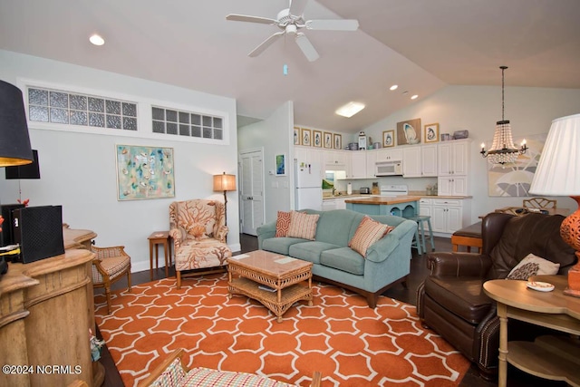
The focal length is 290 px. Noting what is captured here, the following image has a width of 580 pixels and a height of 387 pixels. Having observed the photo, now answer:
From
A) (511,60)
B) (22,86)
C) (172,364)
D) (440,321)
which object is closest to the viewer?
(172,364)

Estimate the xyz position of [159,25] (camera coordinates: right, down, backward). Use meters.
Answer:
(-1.50, -1.94, -3.29)

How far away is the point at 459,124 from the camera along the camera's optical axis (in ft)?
21.0

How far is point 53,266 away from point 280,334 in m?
1.71

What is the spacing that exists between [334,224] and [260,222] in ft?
9.69

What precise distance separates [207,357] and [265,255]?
1.38 metres

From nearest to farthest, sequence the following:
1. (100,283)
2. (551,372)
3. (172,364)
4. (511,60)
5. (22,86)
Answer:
(172,364) → (551,372) → (100,283) → (22,86) → (511,60)

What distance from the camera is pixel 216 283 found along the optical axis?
145 inches

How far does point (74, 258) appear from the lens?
143 centimetres

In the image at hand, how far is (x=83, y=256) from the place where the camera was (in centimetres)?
149

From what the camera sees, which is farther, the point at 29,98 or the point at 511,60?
the point at 511,60

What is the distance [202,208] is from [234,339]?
8.25 ft

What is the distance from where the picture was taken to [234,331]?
2490 mm

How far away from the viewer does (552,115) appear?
5.27 meters

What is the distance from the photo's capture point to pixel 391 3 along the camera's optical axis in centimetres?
316

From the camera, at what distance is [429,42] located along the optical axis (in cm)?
404

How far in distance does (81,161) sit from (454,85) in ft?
23.8

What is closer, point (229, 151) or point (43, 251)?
point (43, 251)

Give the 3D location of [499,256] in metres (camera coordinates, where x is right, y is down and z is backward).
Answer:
(1.78, 0.54, -2.42)

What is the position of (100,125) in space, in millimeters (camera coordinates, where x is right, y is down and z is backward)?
(-2591, -927, -3893)

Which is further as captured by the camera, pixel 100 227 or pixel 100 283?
pixel 100 227

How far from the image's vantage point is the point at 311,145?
23.0 feet

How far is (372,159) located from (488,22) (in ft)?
15.3
